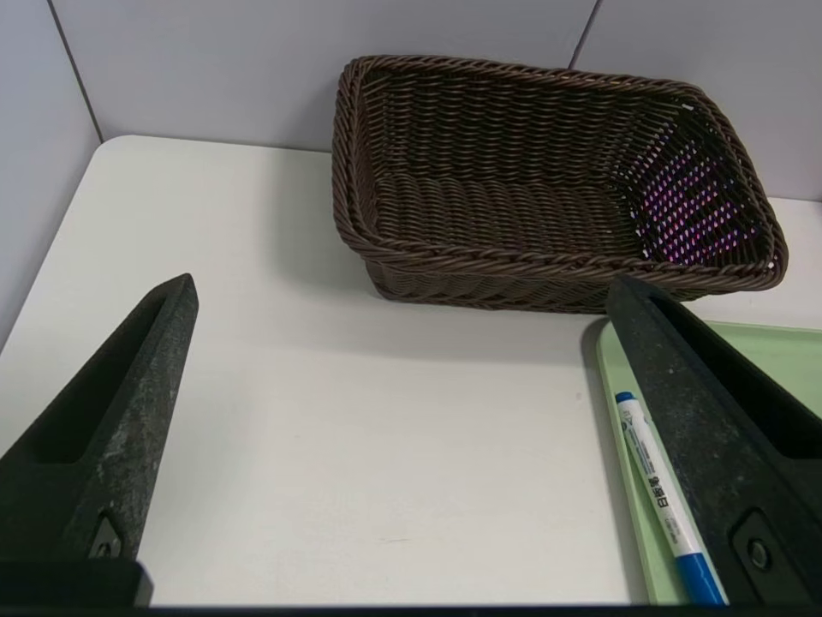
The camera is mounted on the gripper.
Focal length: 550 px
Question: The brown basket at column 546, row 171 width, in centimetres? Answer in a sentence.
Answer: The physical width of the brown basket at column 546, row 171 comes out to 19.3 cm.

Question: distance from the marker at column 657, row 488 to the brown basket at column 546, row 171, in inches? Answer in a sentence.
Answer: Going straight from the marker at column 657, row 488 to the brown basket at column 546, row 171 covers 11.0 in.

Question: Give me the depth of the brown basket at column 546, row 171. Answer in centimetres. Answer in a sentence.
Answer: From the viewpoint of this photo, the brown basket at column 546, row 171 is 49.5 cm away.

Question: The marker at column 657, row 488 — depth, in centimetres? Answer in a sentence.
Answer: From the viewpoint of this photo, the marker at column 657, row 488 is 35.0 cm away.

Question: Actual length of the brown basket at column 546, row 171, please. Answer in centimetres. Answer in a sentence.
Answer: The overall length of the brown basket at column 546, row 171 works out to 30.0 cm.

